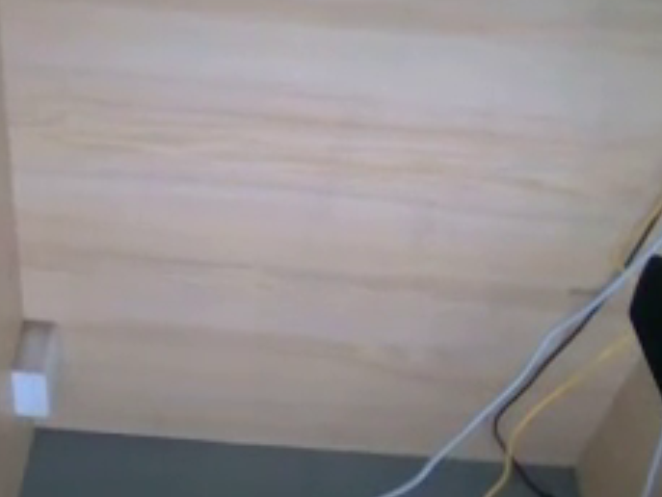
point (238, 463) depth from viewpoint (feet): 4.2
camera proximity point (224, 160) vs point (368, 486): point (224, 160)
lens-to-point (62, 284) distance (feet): 3.6
